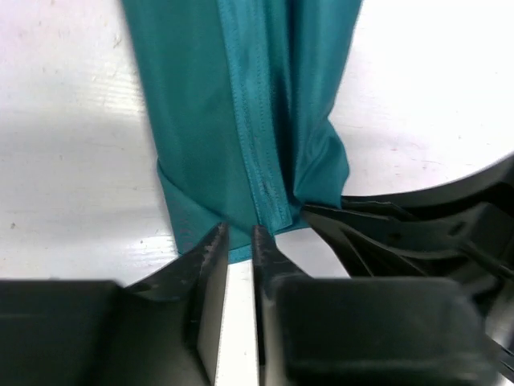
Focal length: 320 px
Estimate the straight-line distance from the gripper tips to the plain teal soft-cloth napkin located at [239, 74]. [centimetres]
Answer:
10.2
